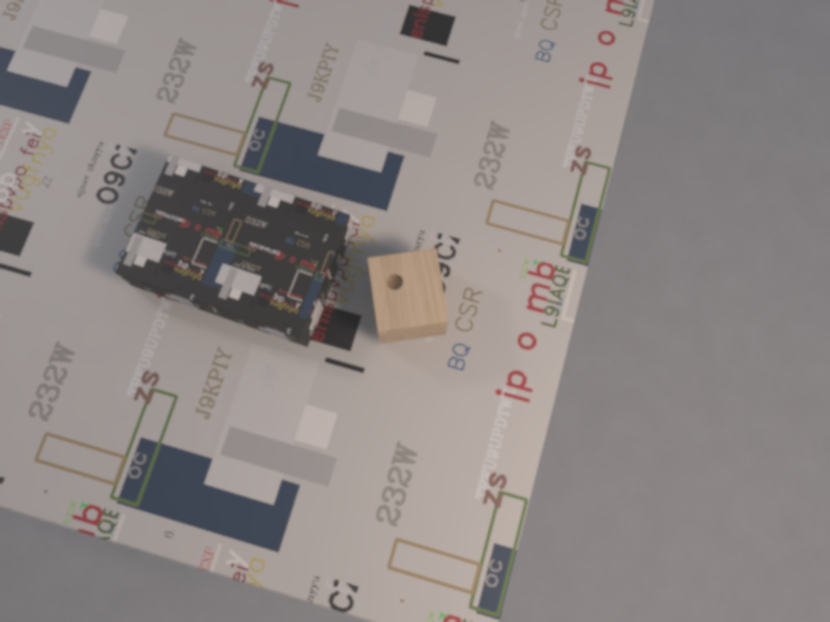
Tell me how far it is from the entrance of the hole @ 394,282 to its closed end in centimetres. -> 1.3
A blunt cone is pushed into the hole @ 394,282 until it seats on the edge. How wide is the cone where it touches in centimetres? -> 1.6
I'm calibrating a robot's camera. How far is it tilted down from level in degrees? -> 76
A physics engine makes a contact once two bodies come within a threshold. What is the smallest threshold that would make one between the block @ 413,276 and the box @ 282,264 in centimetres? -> 3.3
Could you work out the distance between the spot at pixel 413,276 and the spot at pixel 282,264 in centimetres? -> 12.8
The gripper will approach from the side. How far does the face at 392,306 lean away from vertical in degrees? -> 90
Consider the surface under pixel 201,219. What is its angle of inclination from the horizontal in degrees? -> 0
